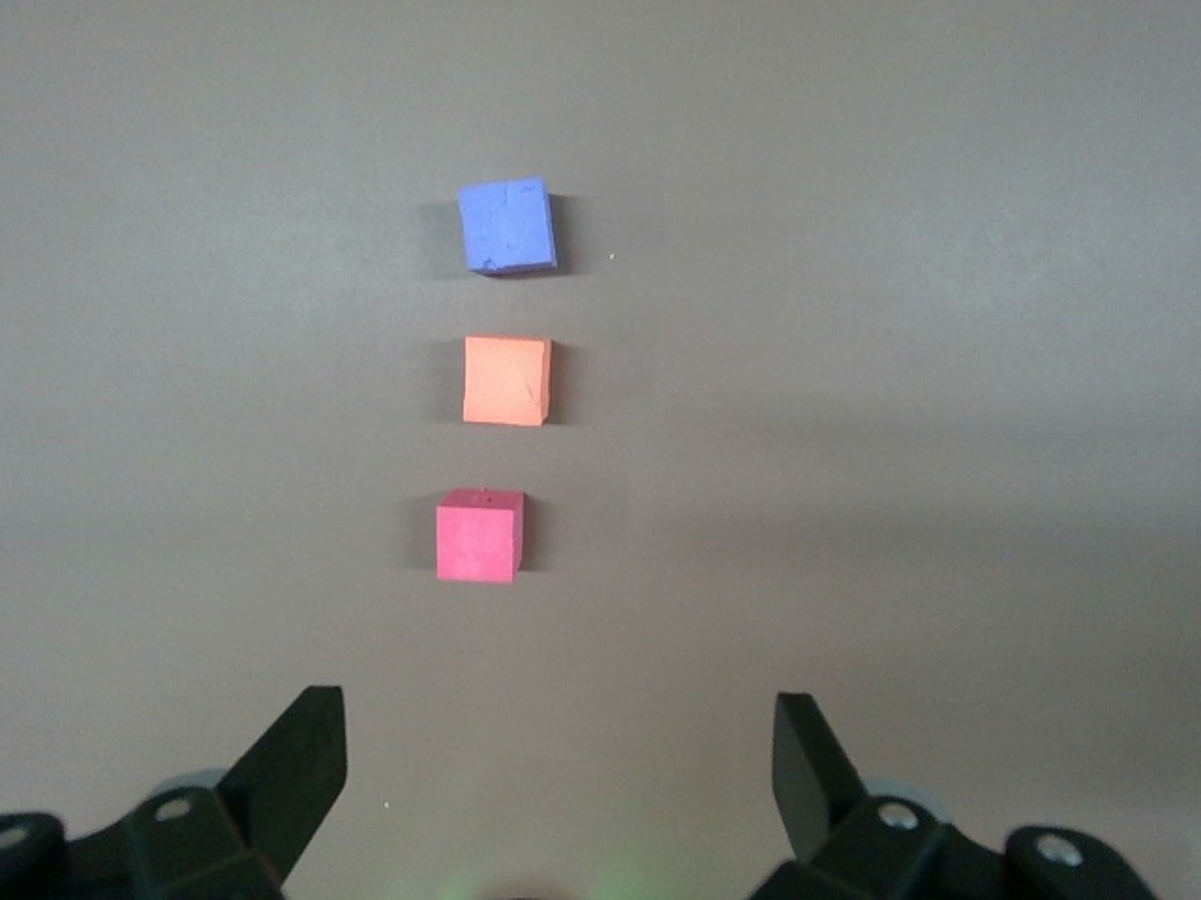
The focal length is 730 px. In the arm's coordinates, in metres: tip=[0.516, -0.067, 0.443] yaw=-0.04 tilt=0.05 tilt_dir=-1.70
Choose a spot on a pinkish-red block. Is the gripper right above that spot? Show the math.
Pinkish-red block: at (477, 520)
Spot straight below the gripper: (597, 457)
Error right in the image ≈ -0.092 m
Error up in the image ≈ -0.039 m
Image right, in the arm's axes = (cos(yaw), sin(yaw)) = (cos(-0.04), sin(-0.04)) = (0.999, -0.040)
Image up, in the arm's axes = (-sin(yaw), cos(yaw)) = (0.040, 0.999)
Move = error right × image right + error up × image up = -0.092 × (0.999, -0.040) + (-0.039) × (0.040, 0.999) = (-0.093, -0.035) m
Goal = tip + move = (0.516, -0.067) + (-0.093, -0.035) = (0.423, -0.102) m
Distance to move = √((-0.093)² + (-0.035)²) = 0.099 m
Lined up (within 0.02 m)? 0.099 ≥ 0.02, so no
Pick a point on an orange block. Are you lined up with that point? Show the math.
Orange block: at (507, 389)
Spot straight below the gripper: (597, 457)
Error right in the image ≈ -0.065 m
Error up in the image ≈ 0.061 m
Image right, in the arm's axes = (cos(yaw), sin(yaw)) = (cos(-0.04), sin(-0.04)) = (0.999, -0.040)
Image up, in the arm's axes = (-sin(yaw), cos(yaw)) = (0.040, 0.999)
Move = error right × image right + error up × image up = -0.065 × (0.999, -0.040) + 0.061 × (0.040, 0.999) = (-0.062, 0.064) m
Goal = tip + move = (0.516, -0.067) + (-0.062, 0.064) = (0.454, -0.003) m
Distance to move = √((-0.062)² + 0.064²) = 0.089 m
Lined up (within 0.02 m)? 0.089 ≥ 0.02, so no
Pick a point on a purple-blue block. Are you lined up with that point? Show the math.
Purple-blue block: at (507, 214)
Spot straight below the gripper: (597, 457)
Error right in the image ≈ -0.059 m
Error up in the image ≈ 0.186 m
Image right, in the arm's axes = (cos(yaw), sin(yaw)) = (cos(-0.04), sin(-0.04)) = (0.999, -0.040)
Image up, in the arm's axes = (-sin(yaw), cos(yaw)) = (0.040, 0.999)
Move = error right × image right + error up × image up = -0.059 × (0.999, -0.040) + 0.186 × (0.040, 0.999) = (-0.052, 0.188) m
Goal = tip + move = (0.516, -0.067) + (-0.052, 0.188) = (0.464, 0.121) m
Distance to move = √((-0.052)² + 0.188²) = 0.195 m
Lined up (within 0.02 m)? 0.195 ≥ 0.02, so no
